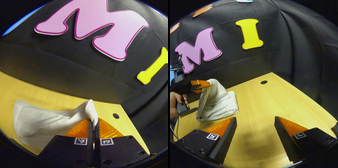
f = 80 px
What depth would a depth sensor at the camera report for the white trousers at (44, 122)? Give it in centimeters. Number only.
19.0

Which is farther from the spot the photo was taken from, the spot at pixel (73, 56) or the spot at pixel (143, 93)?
spot at pixel (143, 93)

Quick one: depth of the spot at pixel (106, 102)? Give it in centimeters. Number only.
49.1

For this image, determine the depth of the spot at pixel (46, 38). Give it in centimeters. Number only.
18.0

